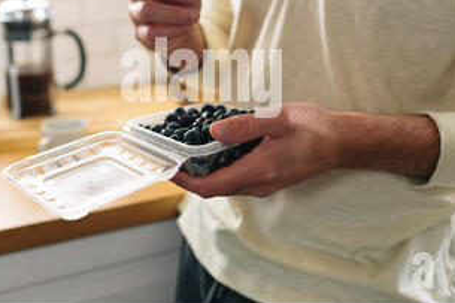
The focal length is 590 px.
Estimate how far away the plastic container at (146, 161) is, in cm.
51.7
